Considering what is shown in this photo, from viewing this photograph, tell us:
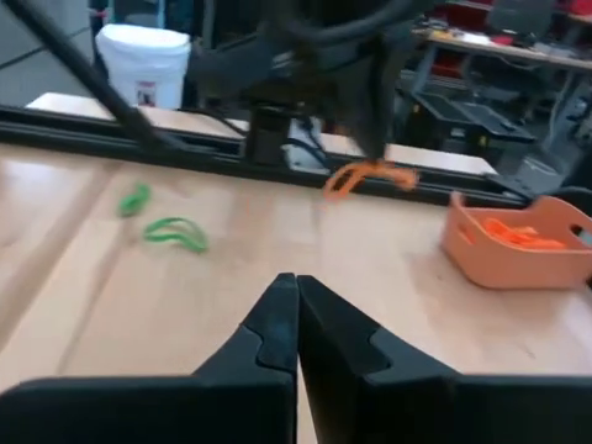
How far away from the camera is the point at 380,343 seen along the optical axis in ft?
0.231

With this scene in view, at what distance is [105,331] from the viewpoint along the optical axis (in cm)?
28.3

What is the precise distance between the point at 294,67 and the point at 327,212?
0.905ft

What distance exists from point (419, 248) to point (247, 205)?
19.8 cm

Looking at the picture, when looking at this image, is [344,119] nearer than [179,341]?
Yes

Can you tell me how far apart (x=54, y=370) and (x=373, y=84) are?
270mm

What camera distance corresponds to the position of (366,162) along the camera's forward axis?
264 mm

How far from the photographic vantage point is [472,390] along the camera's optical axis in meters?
0.037

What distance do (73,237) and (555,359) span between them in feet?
1.440

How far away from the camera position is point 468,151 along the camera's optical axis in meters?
1.986

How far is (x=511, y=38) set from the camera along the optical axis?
312.1 centimetres

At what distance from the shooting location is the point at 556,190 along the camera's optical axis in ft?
1.813

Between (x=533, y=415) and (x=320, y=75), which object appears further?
(x=320, y=75)

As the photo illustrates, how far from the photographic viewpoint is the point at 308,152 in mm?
530

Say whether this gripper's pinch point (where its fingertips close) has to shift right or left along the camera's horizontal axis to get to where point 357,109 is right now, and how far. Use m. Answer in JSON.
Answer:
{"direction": "right", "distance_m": 0.035}

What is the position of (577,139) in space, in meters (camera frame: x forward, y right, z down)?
(3.594, 2.378, -0.696)

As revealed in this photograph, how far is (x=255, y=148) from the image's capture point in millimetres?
488

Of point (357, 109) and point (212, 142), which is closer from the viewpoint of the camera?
point (357, 109)

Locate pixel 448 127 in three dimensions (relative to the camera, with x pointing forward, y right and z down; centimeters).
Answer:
(194.2, 70.9, -44.3)

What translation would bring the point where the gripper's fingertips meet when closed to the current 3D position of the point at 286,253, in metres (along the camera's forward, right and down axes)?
(0.291, -0.010, 0.012)

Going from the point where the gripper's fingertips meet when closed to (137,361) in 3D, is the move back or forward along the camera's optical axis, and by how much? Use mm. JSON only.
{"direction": "forward", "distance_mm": 159}

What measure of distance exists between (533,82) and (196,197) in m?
3.806

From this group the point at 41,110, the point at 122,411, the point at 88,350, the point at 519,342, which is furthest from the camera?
the point at 41,110

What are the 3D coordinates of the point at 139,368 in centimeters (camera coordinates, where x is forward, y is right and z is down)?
(26.5, -10.7, 10.0)

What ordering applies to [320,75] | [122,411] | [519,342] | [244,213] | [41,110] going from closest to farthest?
1. [122,411]
2. [320,75]
3. [519,342]
4. [244,213]
5. [41,110]

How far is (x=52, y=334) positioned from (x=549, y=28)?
3.864 meters

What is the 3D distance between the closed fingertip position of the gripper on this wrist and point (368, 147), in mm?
165
